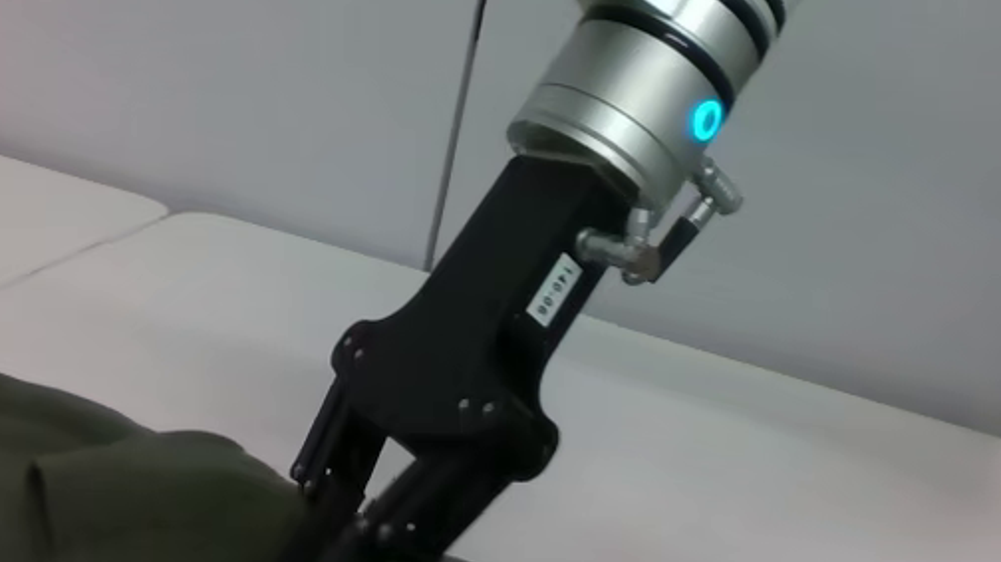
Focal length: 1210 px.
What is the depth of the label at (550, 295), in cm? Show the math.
Actual span ≈ 2.2 cm
Edge pixels: (536, 319), (573, 260)
Span in the image = √((573 − 536)² + (319 − 260)²) = 70 px
Depth = focal length × actual span ÷ span in the image = 1210 × 2.2 ÷ 70 = 38.0 cm
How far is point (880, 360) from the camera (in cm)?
76.3
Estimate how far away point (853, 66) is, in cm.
74.4
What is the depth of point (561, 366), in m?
0.700
